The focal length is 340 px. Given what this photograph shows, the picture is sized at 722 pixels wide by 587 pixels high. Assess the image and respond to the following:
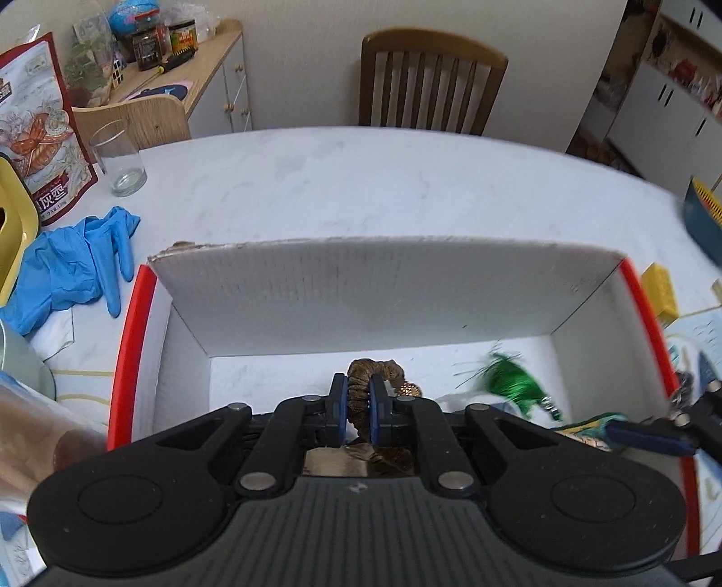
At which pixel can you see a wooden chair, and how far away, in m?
(431, 81), 0.873 m

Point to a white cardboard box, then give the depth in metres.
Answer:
(384,288), 0.179 metres

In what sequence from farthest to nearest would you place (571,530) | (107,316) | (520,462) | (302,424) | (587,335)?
(107,316) → (587,335) → (302,424) → (520,462) → (571,530)

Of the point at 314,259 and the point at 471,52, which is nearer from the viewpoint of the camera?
the point at 314,259

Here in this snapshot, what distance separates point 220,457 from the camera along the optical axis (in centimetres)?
6.9

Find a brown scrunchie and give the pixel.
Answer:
(376, 368)

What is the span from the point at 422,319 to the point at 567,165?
1.359 ft

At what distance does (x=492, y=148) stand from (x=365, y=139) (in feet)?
0.58

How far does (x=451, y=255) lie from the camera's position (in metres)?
0.16

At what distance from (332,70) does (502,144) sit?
0.70 metres

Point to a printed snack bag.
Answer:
[41, 135]

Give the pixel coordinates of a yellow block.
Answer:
[659,293]

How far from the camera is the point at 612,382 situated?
17.5 cm

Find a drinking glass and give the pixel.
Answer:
(118, 164)

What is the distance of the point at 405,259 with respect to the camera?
16.2cm

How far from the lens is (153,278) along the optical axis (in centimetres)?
14.0

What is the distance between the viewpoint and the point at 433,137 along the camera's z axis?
40.2cm

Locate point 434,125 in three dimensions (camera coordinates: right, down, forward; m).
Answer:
(0.258, -0.584, 1.001)

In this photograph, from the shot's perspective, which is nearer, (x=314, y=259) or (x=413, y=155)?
(x=314, y=259)

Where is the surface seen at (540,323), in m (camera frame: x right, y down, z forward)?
(0.142, 0.018, 0.234)

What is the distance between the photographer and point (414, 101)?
0.92 m

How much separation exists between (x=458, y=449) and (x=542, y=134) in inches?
56.81

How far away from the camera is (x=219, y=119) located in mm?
556
